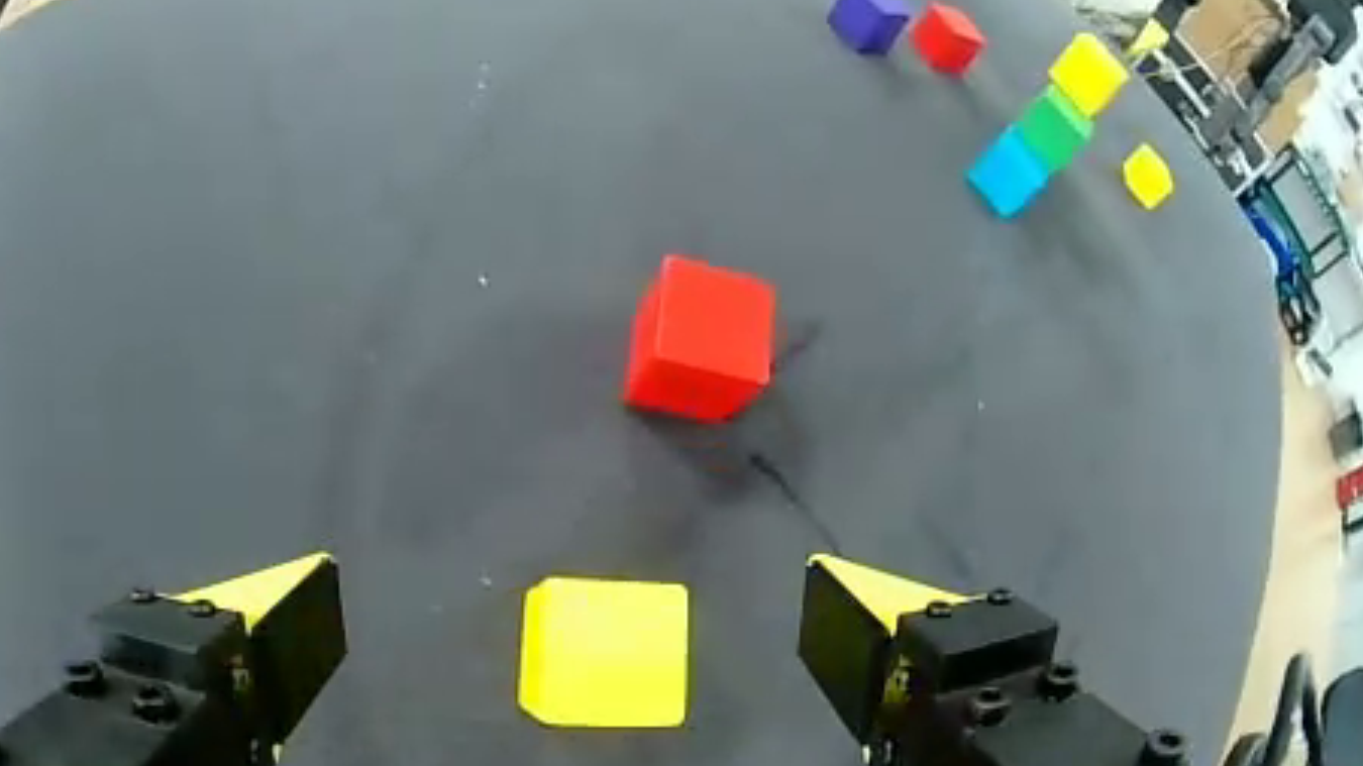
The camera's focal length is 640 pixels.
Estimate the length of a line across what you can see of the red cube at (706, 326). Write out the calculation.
Actual size ≈ 4.0 cm
Opposite edges: (687, 415), (720, 267)
Size in pixels = √((720 − 687)² + (415 − 267)²) = 152 px
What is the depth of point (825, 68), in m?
0.28
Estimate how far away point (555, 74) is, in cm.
23.3
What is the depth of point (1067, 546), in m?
0.19
